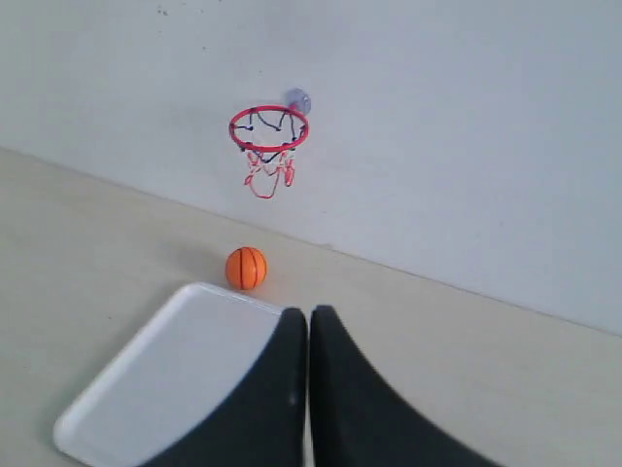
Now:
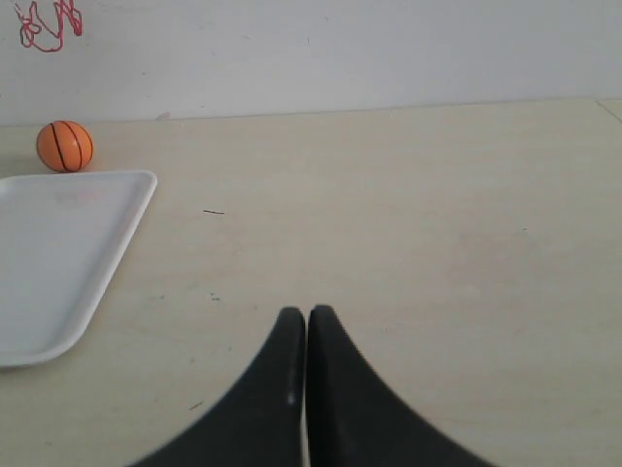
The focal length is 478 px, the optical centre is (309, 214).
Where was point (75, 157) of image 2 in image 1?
[251, 279]
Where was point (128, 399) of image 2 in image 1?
out of view
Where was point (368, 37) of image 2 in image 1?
[534, 251]
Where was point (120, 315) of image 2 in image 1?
out of view
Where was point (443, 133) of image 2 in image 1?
[580, 370]
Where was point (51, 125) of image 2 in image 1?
[240, 250]
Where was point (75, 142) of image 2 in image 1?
[254, 268]
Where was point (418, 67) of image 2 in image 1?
[576, 290]
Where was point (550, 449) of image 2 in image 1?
out of view
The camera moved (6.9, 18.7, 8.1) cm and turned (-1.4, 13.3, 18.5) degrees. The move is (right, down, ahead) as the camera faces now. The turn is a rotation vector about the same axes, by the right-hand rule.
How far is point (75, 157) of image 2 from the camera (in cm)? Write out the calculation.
Match in image 1: (251, 279)
Lens distortion: small
Corrected for the turn = (251, 279) rotated by (1.4, -13.3, -18.5) degrees = (159, 304)
Disparity in y = 304 - 157 = 147 px
Pixels from centre = 304 - 214 = 90 px
Depth = (focal length · move down - pixels from centre · move ahead) / disparity = (478 · 18.7 - 90 · 8.1) / 147 = (8938.6 - 729) / 147 = 8209.6 / 147 = 55.8 cm
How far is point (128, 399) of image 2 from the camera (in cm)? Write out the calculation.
Match in image 1: out of view, so can't triangulate
Depth ≈ 31.6 cm
